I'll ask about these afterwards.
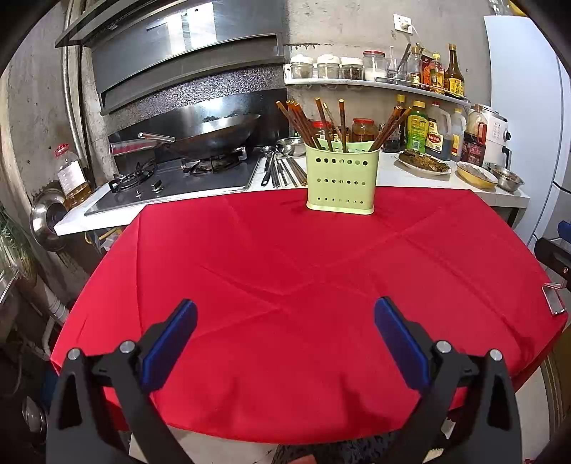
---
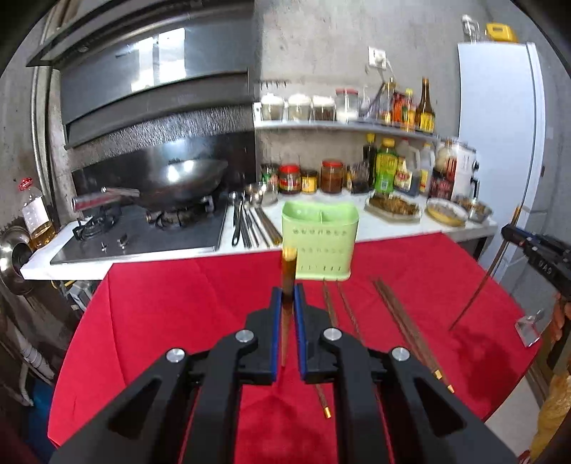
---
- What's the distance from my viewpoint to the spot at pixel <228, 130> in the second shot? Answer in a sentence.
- As far as I can tell, the spot at pixel <228, 130> in the second shot is 0.747 meters from the camera.
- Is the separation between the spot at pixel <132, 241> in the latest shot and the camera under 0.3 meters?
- no
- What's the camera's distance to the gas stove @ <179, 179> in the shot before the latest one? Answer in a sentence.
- From where the picture was taken, the gas stove @ <179, 179> in the shot before the latest one is about 0.673 meters away.
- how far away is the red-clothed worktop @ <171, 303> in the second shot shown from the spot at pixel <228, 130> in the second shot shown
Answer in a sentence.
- A string stretched from the spot at pixel <228, 130> in the second shot shown to the red-clothed worktop @ <171, 303> in the second shot shown would measure 0.661 meters.
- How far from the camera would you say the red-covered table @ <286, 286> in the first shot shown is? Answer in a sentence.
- Looking through the camera, the red-covered table @ <286, 286> in the first shot shown is about 0.300 meters away.
